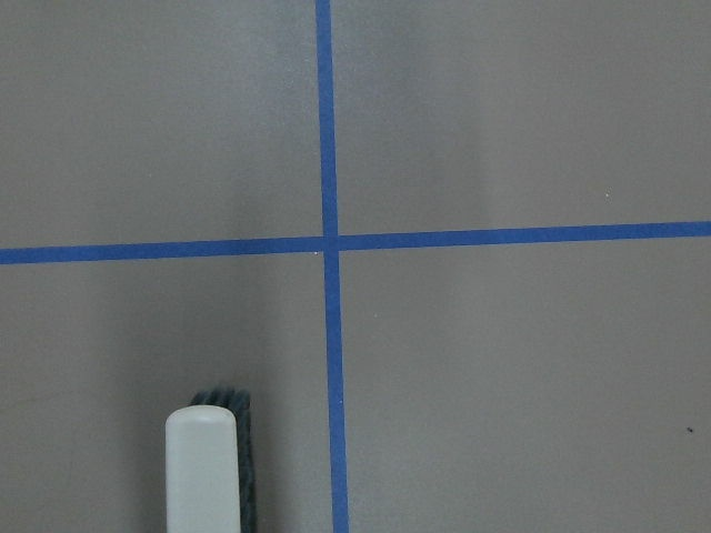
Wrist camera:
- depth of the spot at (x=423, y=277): 33.7 cm
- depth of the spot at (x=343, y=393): 33.2 cm
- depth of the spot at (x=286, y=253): 33.6 cm
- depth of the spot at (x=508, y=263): 34.0 cm
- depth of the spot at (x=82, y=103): 33.8 cm
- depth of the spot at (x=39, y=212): 33.3 cm
